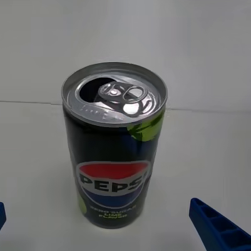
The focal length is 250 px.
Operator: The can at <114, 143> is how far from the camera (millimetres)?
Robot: Depth: 115 millimetres.
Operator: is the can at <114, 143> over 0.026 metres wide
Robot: Yes
